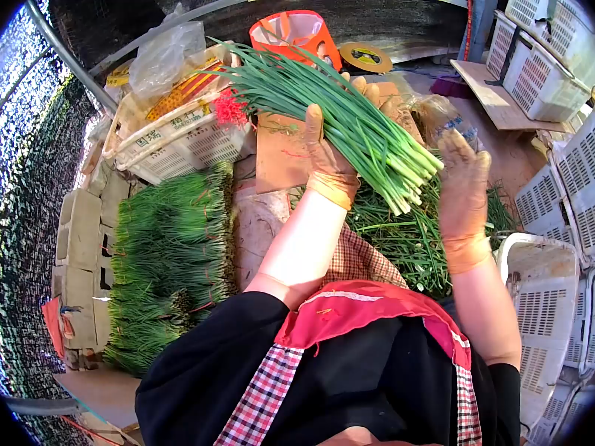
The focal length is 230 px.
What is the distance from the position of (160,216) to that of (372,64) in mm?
1172

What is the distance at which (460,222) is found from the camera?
215 millimetres

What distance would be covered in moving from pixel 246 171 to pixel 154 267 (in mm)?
640

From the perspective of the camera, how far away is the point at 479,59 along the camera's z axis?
0.750m

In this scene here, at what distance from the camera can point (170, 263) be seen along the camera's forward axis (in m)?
0.882

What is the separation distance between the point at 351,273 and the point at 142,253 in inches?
38.80

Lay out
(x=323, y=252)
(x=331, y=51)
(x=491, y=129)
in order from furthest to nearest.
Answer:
(x=491, y=129)
(x=331, y=51)
(x=323, y=252)

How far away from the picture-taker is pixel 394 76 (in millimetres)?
1078

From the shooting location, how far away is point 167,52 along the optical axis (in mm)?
656

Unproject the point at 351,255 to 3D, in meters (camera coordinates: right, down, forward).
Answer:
(0.111, 0.066, 0.456)

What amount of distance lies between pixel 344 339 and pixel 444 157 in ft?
0.946

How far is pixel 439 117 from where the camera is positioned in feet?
2.563

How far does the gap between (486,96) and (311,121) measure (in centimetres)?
100.6

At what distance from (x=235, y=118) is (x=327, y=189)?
1.761 feet

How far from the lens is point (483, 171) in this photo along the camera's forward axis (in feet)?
0.608

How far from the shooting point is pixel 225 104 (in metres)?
0.613

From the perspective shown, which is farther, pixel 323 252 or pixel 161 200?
pixel 161 200

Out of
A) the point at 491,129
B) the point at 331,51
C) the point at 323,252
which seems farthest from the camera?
the point at 491,129

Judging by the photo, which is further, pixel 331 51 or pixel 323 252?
pixel 331 51

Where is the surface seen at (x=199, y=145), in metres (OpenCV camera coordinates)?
(-0.408, -0.317, 0.846)

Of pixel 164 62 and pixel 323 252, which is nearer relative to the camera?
pixel 323 252

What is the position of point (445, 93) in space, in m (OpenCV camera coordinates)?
(0.800, -0.697, 0.894)

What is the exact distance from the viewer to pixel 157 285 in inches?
34.84
